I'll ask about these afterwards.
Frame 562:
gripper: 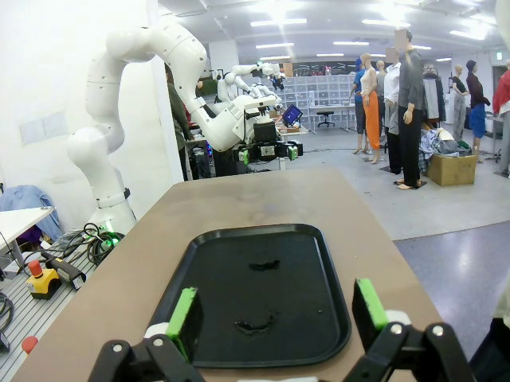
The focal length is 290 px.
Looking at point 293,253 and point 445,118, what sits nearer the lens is point 293,253.
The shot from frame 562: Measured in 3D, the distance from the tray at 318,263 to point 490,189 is 354 cm.
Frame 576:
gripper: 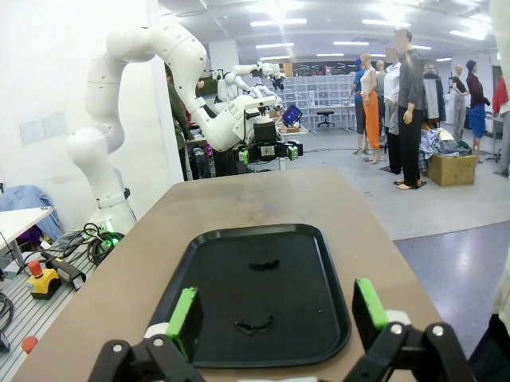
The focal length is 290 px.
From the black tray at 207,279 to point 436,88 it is 463 cm.
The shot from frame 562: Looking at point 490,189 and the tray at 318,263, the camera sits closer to the tray at 318,263.
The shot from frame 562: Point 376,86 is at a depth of 385 cm.
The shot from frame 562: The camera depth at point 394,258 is 45 cm.
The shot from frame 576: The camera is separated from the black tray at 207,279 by 47 cm.
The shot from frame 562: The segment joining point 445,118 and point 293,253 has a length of 468 cm.
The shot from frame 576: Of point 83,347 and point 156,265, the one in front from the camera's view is point 83,347.
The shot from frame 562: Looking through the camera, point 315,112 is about 563 cm away.
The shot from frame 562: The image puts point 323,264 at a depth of 46 cm.
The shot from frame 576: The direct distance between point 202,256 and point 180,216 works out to 23 cm.
